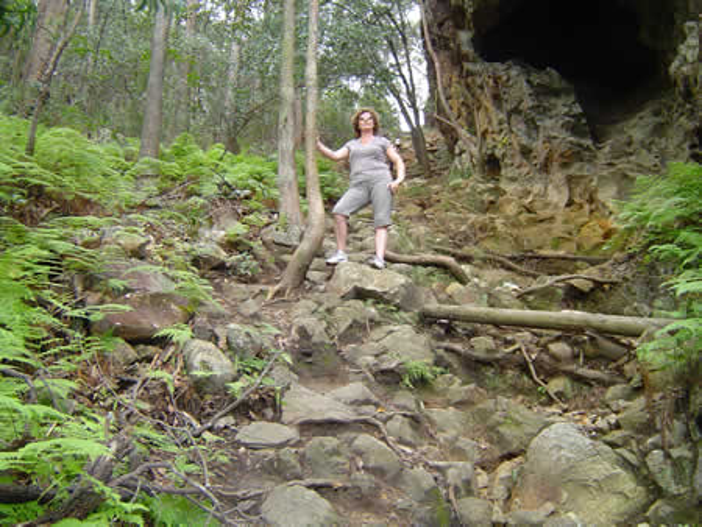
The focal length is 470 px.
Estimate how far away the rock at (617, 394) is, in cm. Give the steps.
Edge pixels: (603, 396), (634, 390)
True span ≈ 29.9 cm
Span in the image = √((634 − 603)² + (396 − 390)²) = 32 px
Depth = focal length × true span / span in the image = 470 × 29.9 / 32 = 439.2 cm
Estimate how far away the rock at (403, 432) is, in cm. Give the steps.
Edge pixels: (389, 419), (419, 443)
True span ≈ 31.0 cm
Span in the image = √((419 − 389)² + (443 − 419)²) = 38 px
Depth = focal length × true span / span in the image = 470 × 31.0 / 38 = 383.4 cm
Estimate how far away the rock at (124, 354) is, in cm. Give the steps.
Edge pixels: (107, 355), (138, 355)
True span ≈ 23.1 cm
Span in the image = 138 − 107 = 31 px
Depth = focal length × true span / span in the image = 470 × 23.1 / 31 = 350.2 cm
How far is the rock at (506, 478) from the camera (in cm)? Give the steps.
Edge pixels: (517, 456), (500, 502)
True span ≈ 36.7 cm
Span in the image = √((517 − 500)² + (502 − 456)²) = 49 px
Depth = focal length × true span / span in the image = 470 × 36.7 / 49 = 352.0 cm
